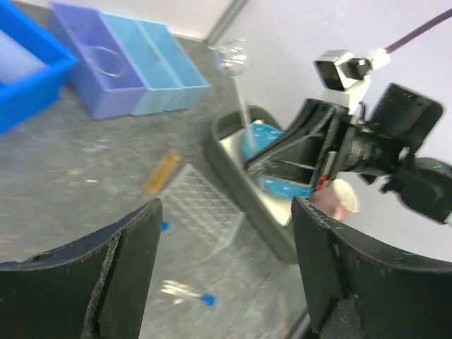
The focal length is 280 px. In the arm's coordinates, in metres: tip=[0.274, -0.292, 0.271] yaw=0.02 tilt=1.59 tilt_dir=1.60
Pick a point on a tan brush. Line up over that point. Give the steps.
Tan brush: at (168, 162)
Spot straight below the gripper: (93, 309)
Offset right in the image ≈ 0.051 m
Offset up in the image ≈ 0.237 m
Image right, in the arm's axes = (cos(yaw), sin(yaw)) = (cos(0.02), sin(0.02)) = (1.000, 0.020)
Image up, in the arm's axes = (-sin(yaw), cos(yaw)) = (-0.020, 1.000)
Move = offset right * image right + offset up * image up = 0.051 * (1.000, 0.020) + 0.237 * (-0.020, 1.000) = (0.046, 0.238) m
Goal = tip + move = (0.274, -0.292) + (0.046, 0.238) = (0.320, -0.054) m
Length of the move = sqrt(0.046^2 + 0.238^2) = 0.242 m
Lined up to begin with (within 0.02 m)? 0.242 >= 0.02, so no
